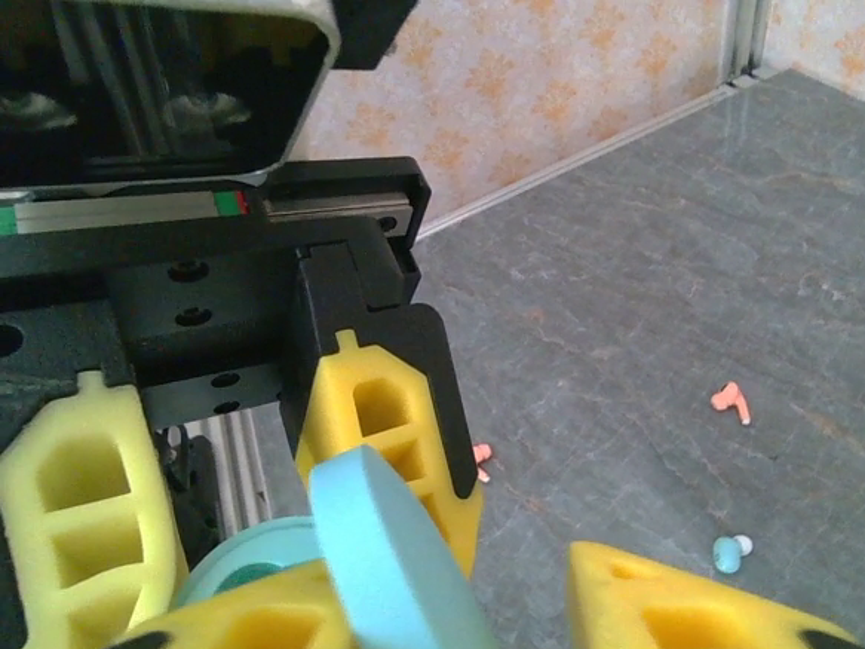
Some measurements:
After swapping the teal earbud @ (729, 551) with the raised lid @ (398, 593), is the teal earbud @ (729, 551) on the left or right side of the raised lid @ (398, 593), as seen by the camera? Left
Would the teal earbud @ (729, 551) take up less of the picture if it were relocated to the raised lid @ (398, 593)'s position? No
If a scanner swept across the photo starting from its left edge, which would it reach first, the raised lid @ (398, 593) or the teal earbud @ (729, 551)? The raised lid
